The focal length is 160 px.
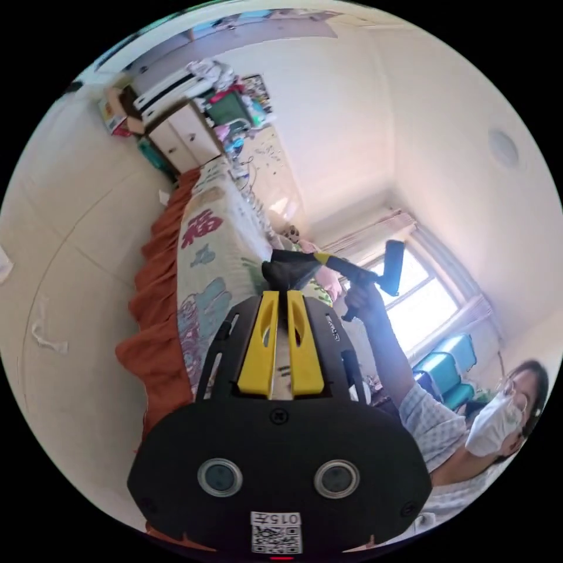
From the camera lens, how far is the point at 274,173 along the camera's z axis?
5.485 feet

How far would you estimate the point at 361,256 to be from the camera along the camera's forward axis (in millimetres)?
2347

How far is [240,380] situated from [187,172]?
1.46 metres

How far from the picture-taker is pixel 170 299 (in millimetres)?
266

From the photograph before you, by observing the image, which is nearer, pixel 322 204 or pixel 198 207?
pixel 198 207

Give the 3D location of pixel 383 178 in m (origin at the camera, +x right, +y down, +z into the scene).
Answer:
(1.701, -1.865, 2.151)

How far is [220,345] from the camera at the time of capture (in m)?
0.08

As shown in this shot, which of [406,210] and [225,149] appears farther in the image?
[406,210]

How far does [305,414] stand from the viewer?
0.04m

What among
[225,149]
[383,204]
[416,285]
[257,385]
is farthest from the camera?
[383,204]

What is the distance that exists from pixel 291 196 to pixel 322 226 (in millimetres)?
919

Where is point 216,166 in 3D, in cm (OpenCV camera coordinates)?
(-41.5, -73.3, 79.3)

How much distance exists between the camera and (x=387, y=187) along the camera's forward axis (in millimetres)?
2336

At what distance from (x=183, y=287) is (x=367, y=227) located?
2965 mm

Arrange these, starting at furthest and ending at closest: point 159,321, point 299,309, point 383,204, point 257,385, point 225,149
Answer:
point 383,204, point 225,149, point 159,321, point 299,309, point 257,385

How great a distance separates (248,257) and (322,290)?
1.60m

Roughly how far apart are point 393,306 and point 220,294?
2563mm

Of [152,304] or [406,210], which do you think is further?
[406,210]

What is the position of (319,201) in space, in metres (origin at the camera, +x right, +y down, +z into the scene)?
(0.533, -1.310, 2.287)

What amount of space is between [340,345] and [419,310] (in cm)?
273.4

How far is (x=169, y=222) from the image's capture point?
467mm

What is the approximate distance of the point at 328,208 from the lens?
8.057 ft

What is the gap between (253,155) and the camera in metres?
1.41
